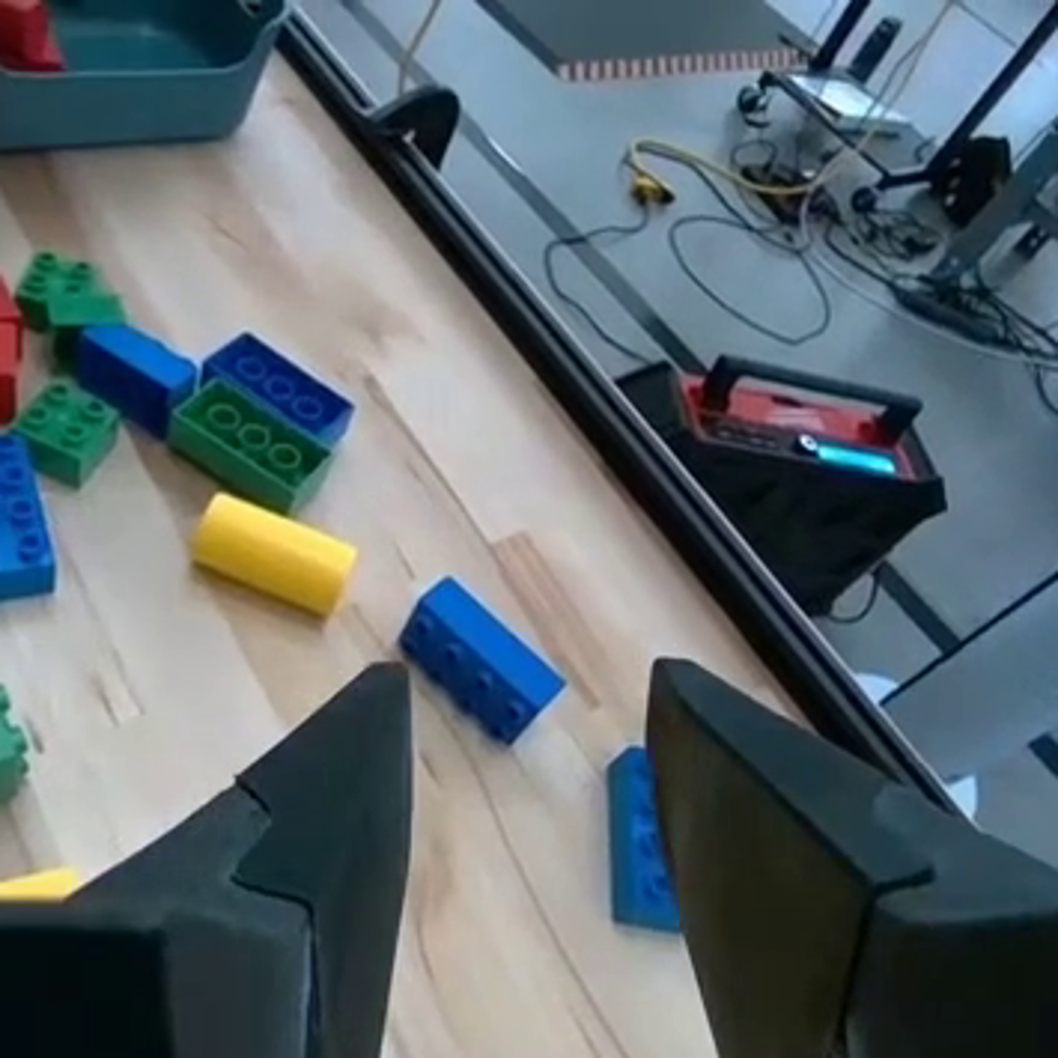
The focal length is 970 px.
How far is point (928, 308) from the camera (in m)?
2.85
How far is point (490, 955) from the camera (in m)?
0.34
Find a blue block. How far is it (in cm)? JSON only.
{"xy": [460, 645], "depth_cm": 37.7}
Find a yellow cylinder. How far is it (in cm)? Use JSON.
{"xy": [254, 546], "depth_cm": 38.0}
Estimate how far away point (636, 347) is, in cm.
226.1
